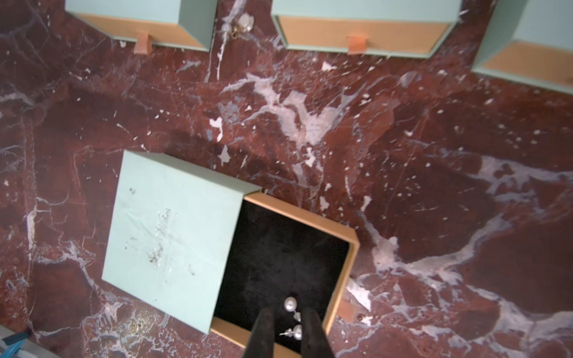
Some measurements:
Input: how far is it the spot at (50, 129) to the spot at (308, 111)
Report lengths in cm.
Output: approx 24.5 centimeters
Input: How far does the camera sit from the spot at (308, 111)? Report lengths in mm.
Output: Around 162 millimeters.
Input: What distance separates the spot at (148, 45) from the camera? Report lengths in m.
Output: Roughly 0.171 meters.
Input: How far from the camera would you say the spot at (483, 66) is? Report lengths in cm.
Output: Depth: 13.2 centimeters.
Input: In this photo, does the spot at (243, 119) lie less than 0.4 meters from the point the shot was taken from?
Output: Yes
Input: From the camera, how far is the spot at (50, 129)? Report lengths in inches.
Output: Its depth is about 8.6 inches.
